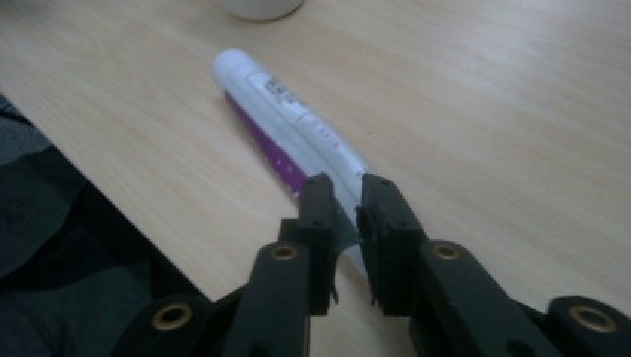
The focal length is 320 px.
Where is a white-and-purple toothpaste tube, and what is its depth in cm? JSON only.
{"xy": [307, 152], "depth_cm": 15.6}
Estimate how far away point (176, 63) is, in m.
0.23
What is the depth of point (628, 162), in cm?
16.7
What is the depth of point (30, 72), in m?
0.24
